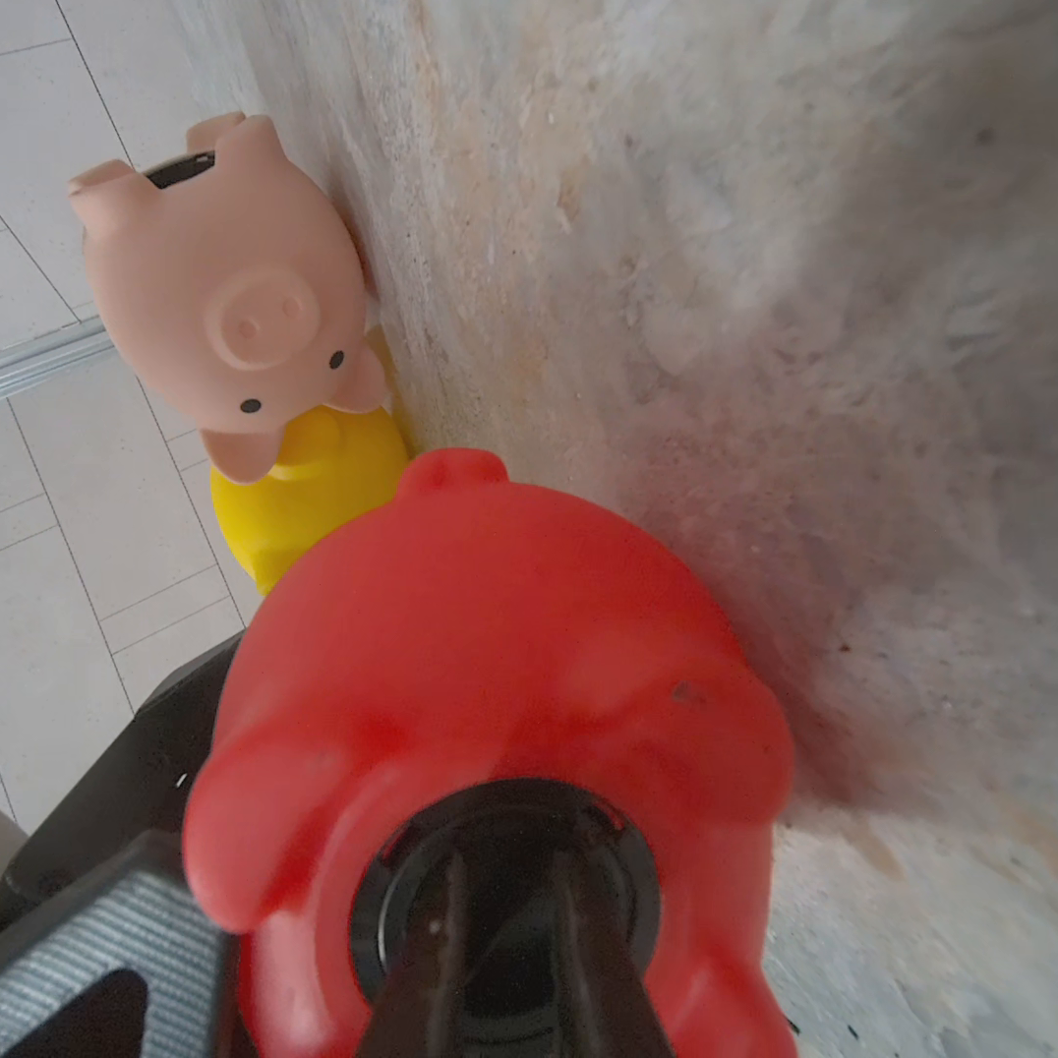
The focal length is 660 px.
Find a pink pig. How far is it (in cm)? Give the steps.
Location: (223, 261)
Edge pixels: (120, 351), (349, 237)
Size in pixels = sqrt((349 - 120)^2 + (351 - 237)^2) = 256 px
True size ≈ 9.2 cm
Distance from the camera = focal length * true size / size in pixels = 660 * 9.2 / 256 = 23.7 cm
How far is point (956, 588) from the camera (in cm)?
8.2
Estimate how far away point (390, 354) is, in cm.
30.9
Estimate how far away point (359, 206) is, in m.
0.257
